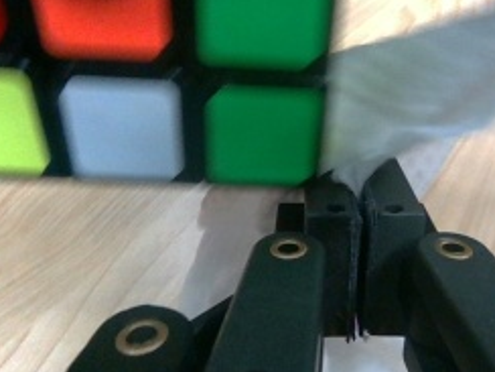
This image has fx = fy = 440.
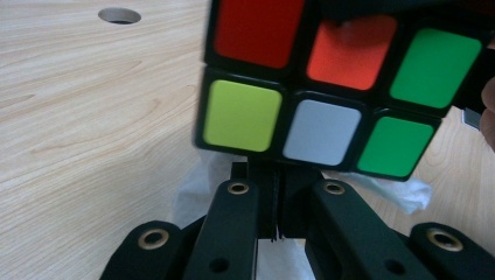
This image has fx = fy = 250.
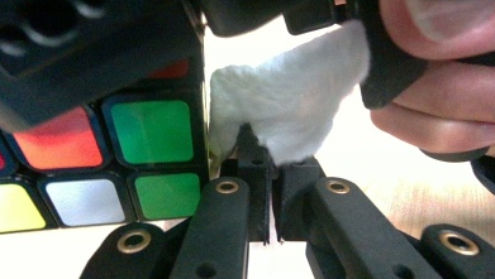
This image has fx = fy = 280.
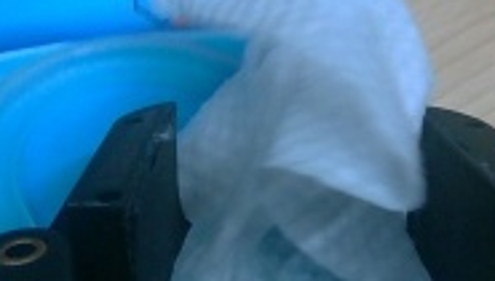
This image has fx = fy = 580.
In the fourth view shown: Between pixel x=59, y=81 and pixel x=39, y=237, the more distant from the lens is pixel x=59, y=81.
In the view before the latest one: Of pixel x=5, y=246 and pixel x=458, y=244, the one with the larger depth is pixel x=5, y=246.
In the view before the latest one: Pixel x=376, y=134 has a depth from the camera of 23.7 cm.
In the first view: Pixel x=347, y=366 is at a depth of 14.7 cm.
